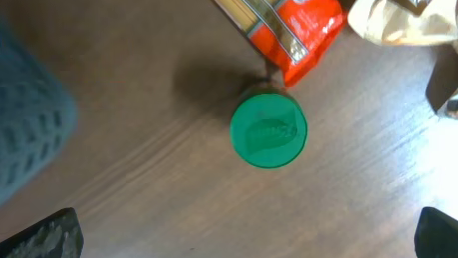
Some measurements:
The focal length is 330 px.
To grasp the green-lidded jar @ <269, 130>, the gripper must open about 6.5 centimetres.
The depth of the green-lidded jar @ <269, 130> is 27.1 centimetres.
